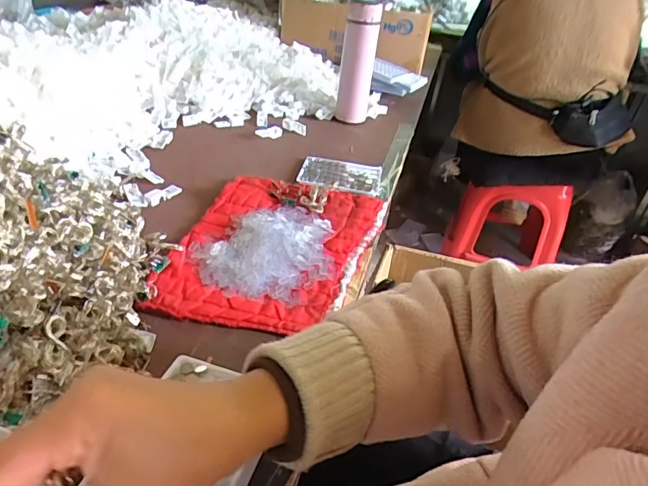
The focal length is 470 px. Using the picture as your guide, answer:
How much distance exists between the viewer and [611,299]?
0.848 ft

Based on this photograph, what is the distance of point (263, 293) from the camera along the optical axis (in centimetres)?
51.5

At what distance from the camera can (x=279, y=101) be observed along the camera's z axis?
97.4 centimetres

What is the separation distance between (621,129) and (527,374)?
1.325m

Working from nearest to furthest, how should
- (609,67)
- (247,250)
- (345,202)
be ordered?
(247,250), (345,202), (609,67)

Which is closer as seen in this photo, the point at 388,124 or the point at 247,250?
the point at 247,250

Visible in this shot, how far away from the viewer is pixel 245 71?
98.3cm

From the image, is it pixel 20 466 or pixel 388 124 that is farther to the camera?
pixel 388 124

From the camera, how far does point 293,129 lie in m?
0.900

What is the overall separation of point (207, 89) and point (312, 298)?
608 mm

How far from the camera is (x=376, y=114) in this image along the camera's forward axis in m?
1.044

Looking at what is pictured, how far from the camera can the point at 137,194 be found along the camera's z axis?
65.6cm

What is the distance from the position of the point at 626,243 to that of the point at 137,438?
2103 millimetres

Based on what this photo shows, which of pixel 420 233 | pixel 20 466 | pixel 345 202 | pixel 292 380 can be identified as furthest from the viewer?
pixel 420 233

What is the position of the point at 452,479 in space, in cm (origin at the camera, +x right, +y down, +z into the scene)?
(11.2, 20.6, 40.7)

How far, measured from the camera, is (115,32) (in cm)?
92.7

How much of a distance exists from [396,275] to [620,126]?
0.822m

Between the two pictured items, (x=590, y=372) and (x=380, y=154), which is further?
(x=380, y=154)

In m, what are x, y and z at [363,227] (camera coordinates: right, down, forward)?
(0.054, -0.021, 0.635)

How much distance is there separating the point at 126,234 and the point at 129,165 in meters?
0.272

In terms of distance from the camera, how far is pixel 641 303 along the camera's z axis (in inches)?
8.23

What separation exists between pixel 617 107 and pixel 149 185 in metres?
1.260

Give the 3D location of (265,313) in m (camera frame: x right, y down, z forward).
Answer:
(-0.060, 0.073, 0.485)
